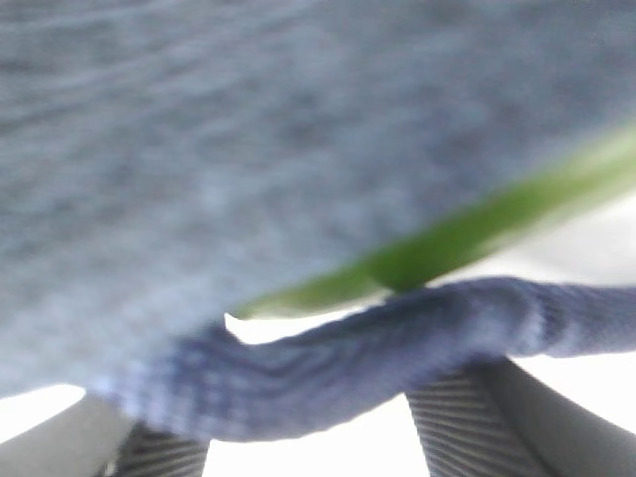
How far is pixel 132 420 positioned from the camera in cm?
6.8

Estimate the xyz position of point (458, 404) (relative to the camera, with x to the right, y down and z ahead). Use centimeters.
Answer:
(2.4, 3.2, 8.4)

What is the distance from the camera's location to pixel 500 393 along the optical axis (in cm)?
7.6

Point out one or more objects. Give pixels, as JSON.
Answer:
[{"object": "handle strap", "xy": [379, 337]}, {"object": "cucumber", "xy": [446, 238]}]

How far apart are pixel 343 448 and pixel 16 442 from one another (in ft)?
0.346

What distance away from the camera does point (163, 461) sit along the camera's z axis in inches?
2.86

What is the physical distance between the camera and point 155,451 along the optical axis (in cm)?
6.9

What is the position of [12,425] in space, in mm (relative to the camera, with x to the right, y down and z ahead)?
(-124, 83, 198)

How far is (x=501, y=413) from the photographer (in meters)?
0.070

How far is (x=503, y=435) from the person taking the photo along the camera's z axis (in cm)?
6.6

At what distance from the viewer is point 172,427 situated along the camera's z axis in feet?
0.252

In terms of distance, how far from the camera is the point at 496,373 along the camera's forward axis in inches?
3.22

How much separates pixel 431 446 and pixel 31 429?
7.3cm
